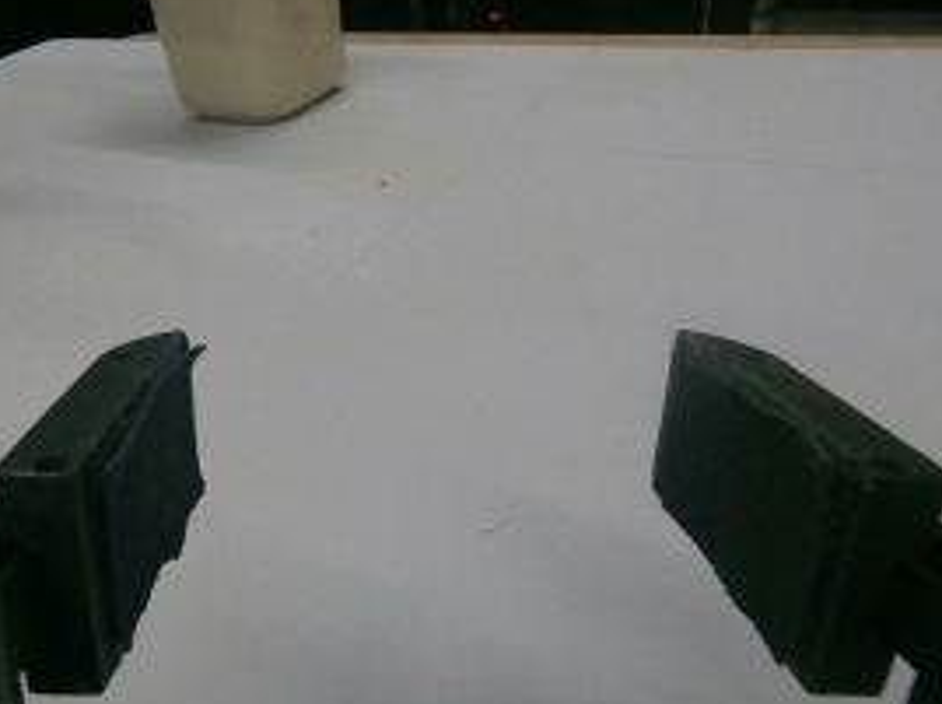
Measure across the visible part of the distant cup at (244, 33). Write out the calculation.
Physical size ≈ 9.7 cm
Endpoints: (159, 33), (341, 33)
Size in pixels = 341 - 159 = 182 px
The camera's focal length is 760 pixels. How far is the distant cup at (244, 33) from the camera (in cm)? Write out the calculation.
Depth = focal length × physical size / size in pixels = 760 × 9.7 / 182 = 40.5 cm
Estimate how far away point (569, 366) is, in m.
0.21
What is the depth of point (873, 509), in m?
0.07
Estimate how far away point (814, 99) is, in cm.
33.2
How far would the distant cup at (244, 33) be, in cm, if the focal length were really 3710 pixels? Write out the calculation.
Depth = focal length × physical size / size in pixels = 3710 × 9.7 / 182 = 197.7 cm
